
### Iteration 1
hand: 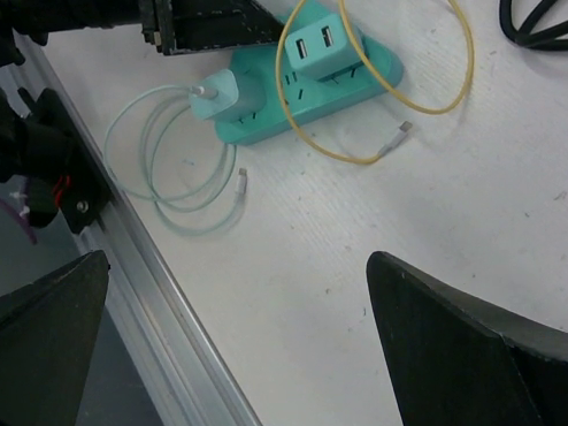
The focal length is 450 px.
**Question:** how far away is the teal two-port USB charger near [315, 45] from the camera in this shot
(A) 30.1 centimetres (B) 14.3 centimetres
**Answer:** A


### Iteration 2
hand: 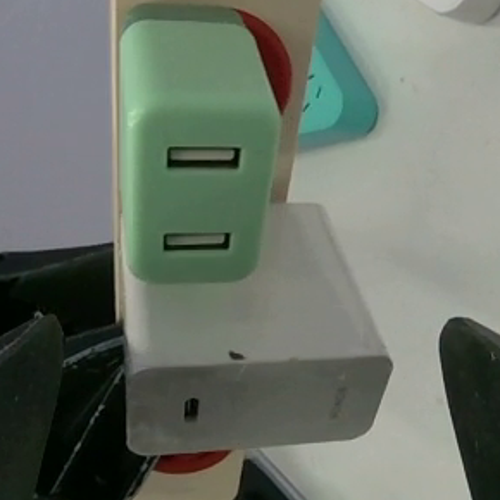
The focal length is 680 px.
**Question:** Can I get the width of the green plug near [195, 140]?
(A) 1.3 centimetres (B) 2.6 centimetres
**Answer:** B

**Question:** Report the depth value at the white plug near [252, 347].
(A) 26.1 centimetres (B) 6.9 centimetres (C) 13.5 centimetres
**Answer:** C


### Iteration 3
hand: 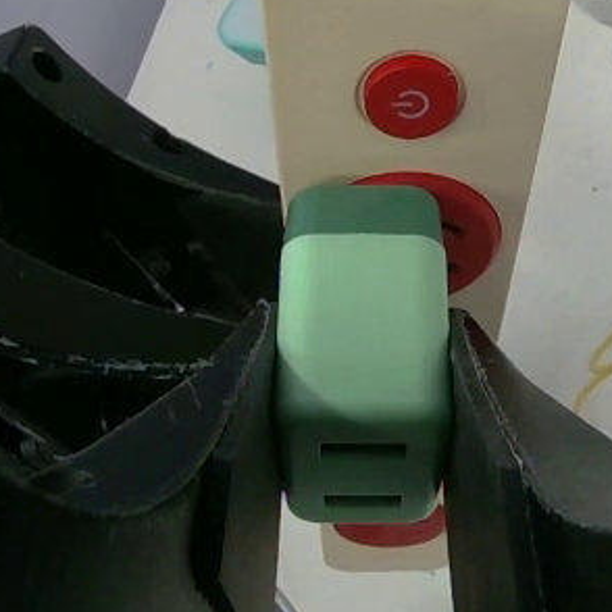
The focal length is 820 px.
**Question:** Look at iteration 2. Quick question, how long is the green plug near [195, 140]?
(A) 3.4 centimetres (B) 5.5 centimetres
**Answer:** B

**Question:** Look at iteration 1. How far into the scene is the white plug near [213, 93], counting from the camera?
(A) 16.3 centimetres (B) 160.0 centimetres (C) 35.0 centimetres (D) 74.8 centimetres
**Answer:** C

